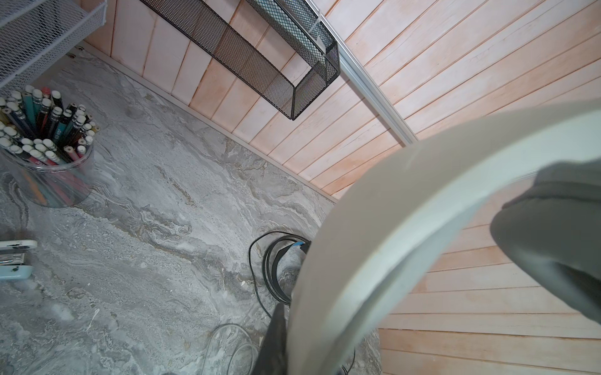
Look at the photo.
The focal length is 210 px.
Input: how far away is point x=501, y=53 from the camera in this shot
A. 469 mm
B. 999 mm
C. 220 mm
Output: A
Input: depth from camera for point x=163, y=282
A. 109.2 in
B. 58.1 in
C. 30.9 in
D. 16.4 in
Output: D
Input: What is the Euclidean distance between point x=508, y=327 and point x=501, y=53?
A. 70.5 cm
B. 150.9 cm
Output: A
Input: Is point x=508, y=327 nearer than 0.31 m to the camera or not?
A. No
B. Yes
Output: A
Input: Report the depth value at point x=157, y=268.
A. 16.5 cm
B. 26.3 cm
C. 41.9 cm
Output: C
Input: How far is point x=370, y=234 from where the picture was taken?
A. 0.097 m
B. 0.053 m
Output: B
